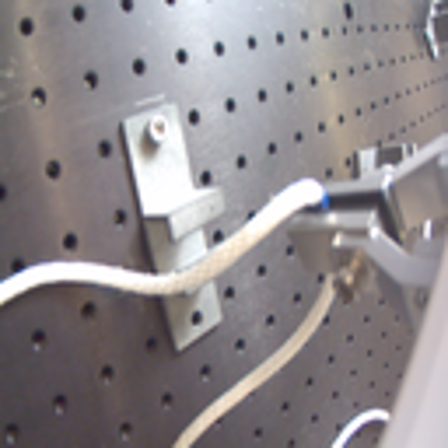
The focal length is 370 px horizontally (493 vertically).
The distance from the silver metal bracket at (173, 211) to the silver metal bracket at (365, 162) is eighteen centimetres.
